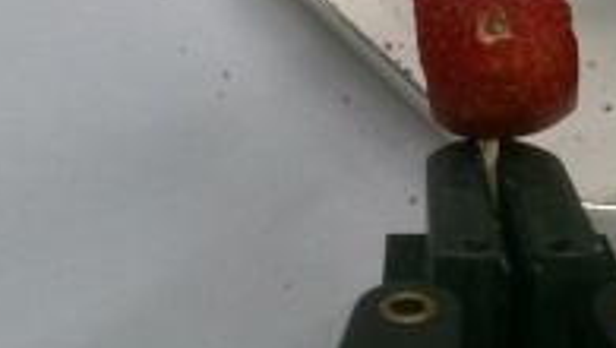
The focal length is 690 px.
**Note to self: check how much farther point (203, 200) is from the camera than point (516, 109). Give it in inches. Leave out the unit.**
2.9

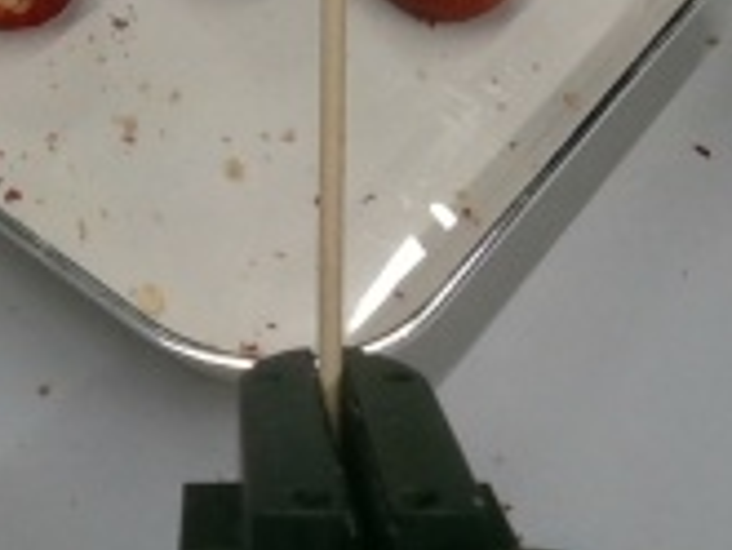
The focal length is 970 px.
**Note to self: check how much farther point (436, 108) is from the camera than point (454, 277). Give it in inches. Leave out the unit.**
1.6

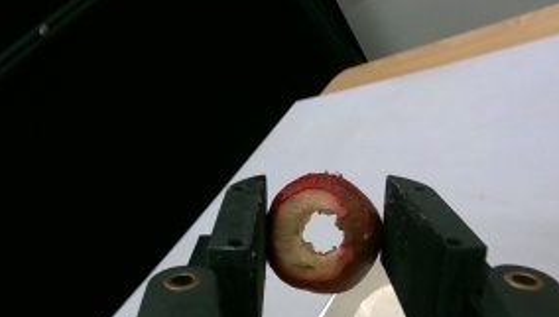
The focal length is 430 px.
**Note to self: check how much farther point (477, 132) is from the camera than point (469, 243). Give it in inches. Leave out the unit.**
9.9

